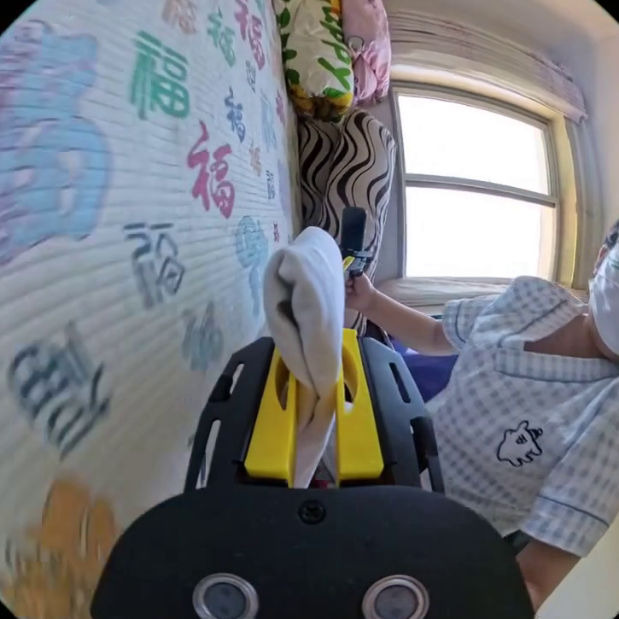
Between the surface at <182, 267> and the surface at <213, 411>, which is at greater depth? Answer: surface at <182, 267>
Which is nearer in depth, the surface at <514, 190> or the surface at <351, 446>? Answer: surface at <351, 446>
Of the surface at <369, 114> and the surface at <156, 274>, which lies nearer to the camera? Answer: surface at <156, 274>
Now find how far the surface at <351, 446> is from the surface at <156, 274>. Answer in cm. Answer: 17.9
